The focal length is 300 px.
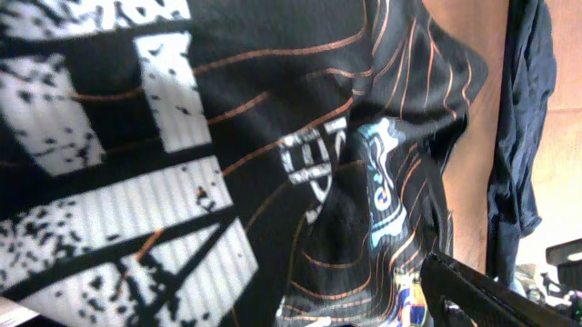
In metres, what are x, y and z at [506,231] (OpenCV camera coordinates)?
(0.357, 0.113, 0.492)

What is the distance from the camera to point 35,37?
7.0cm

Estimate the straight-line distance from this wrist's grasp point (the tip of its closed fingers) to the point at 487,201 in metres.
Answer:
0.51

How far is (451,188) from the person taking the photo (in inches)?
13.16

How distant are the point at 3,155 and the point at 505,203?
603mm

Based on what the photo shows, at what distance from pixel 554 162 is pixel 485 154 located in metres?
0.42

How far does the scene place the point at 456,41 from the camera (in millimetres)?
292

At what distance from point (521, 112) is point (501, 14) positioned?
0.16 meters

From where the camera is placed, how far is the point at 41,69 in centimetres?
7.1

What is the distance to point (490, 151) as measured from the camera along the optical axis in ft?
1.55

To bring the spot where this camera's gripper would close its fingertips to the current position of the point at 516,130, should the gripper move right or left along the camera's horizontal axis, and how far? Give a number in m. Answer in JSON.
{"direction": "right", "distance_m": 0.374}

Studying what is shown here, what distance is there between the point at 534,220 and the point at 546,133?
0.851 ft

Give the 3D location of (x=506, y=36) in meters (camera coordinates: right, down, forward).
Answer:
(0.352, -0.211, 0.482)

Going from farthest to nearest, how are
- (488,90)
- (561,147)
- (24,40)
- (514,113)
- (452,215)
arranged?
(561,147), (514,113), (488,90), (452,215), (24,40)

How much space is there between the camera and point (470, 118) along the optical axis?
36.3 cm

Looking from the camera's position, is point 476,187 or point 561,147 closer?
point 476,187

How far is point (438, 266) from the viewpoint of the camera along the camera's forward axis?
86mm

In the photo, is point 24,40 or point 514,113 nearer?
point 24,40

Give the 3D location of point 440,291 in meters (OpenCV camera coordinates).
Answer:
(0.042, 0.037, 0.085)

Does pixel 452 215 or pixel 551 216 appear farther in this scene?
pixel 551 216

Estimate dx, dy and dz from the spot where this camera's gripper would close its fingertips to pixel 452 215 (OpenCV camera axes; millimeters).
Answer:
(188, 27, 250)

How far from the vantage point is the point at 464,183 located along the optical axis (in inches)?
14.66

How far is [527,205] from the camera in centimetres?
64.5

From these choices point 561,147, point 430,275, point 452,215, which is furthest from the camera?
point 561,147

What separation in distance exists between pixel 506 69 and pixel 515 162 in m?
0.16

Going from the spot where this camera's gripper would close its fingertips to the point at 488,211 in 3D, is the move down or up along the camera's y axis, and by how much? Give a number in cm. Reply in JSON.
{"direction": "down", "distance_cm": 4.6}

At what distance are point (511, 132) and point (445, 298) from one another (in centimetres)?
52.1
